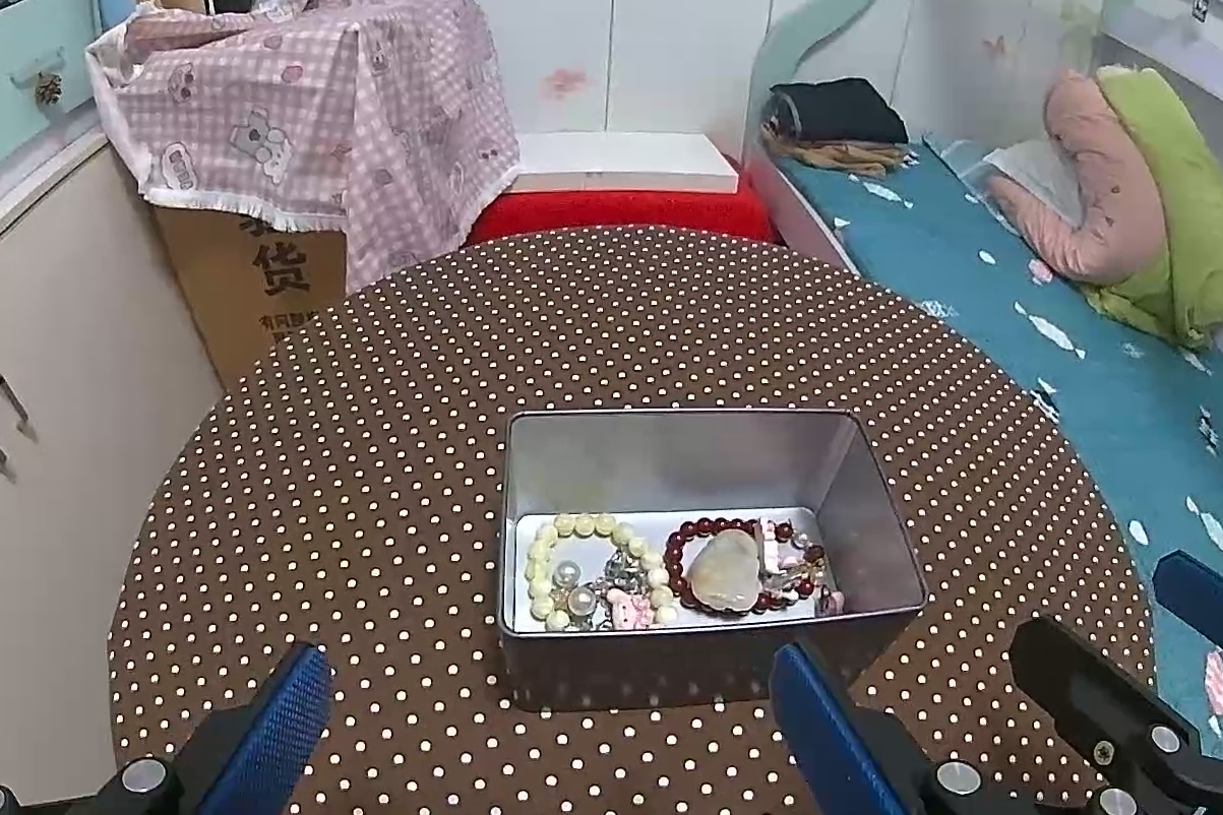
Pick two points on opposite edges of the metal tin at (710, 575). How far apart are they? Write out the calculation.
True span ~ 11.4 cm
Edges: (708, 410), (713, 700)
Span in pixels = sqrt((713 - 708)**2 + (700 - 410)**2) = 290 px
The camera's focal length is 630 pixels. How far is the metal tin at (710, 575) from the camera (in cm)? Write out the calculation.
Depth = focal length * true span / span in pixels = 630 * 11.4 / 290 = 24.8 cm
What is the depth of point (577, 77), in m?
1.371
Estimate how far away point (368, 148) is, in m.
0.770
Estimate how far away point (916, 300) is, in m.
0.921
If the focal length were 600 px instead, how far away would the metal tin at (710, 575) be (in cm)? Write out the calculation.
Depth = focal length * true span / span in pixels = 600 * 11.4 / 290 = 23.6 cm
